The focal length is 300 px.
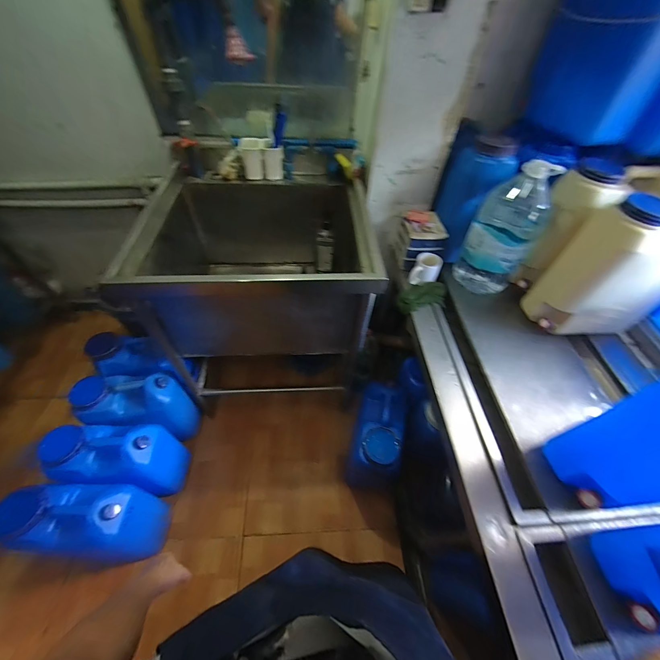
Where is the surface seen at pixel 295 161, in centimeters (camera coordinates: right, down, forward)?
(-13.3, -64.9, 115.4)

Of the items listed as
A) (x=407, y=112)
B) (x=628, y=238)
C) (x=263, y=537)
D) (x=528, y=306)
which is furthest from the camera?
(x=263, y=537)

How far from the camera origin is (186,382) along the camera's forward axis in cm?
119.6

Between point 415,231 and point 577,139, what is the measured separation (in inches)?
21.28

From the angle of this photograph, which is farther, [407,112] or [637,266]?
[407,112]

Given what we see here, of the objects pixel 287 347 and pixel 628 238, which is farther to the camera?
pixel 287 347

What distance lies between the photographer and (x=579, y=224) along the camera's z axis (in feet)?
2.870

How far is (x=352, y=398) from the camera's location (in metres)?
1.431

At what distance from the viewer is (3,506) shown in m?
0.824

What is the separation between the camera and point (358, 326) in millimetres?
979

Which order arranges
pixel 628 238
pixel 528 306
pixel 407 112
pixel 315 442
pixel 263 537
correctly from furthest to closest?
pixel 315 442, pixel 263 537, pixel 528 306, pixel 407 112, pixel 628 238

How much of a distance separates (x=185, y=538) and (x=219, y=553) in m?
0.149

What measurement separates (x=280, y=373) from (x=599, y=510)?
4.503ft

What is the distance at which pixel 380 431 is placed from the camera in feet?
3.383

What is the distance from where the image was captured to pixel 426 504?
1.203m

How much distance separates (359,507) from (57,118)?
1948 mm

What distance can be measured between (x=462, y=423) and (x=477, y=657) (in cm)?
88.8

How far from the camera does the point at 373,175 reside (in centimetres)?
107.0

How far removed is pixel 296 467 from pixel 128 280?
1.024 metres

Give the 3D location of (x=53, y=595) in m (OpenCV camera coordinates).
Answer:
(-1.021, 0.980, 1.106)

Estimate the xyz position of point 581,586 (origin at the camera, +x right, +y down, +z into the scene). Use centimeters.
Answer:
(52.6, 53.7, 62.6)

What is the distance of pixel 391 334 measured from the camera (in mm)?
1632

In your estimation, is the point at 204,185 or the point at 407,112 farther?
the point at 204,185
